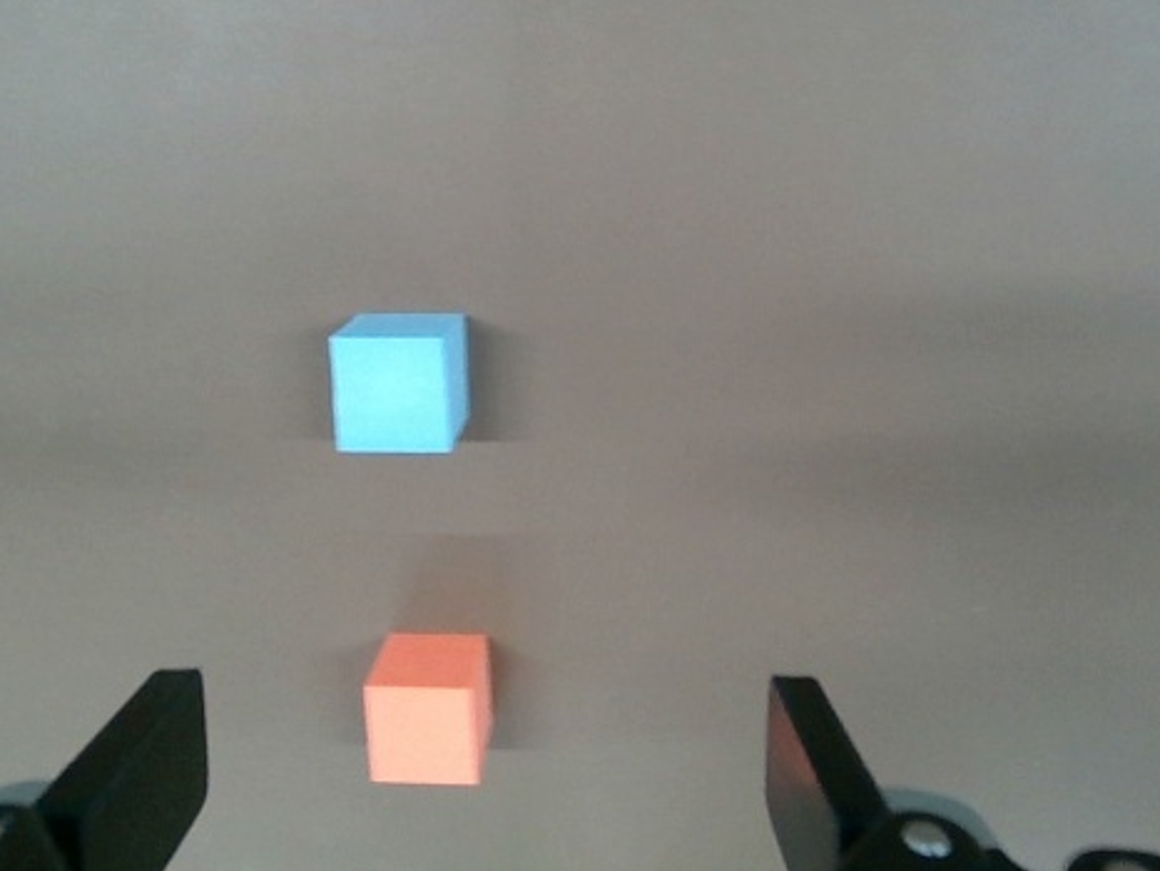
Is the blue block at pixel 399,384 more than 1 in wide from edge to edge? Yes
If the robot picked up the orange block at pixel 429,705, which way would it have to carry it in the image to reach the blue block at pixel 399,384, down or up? Up
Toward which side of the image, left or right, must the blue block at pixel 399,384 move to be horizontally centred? Right
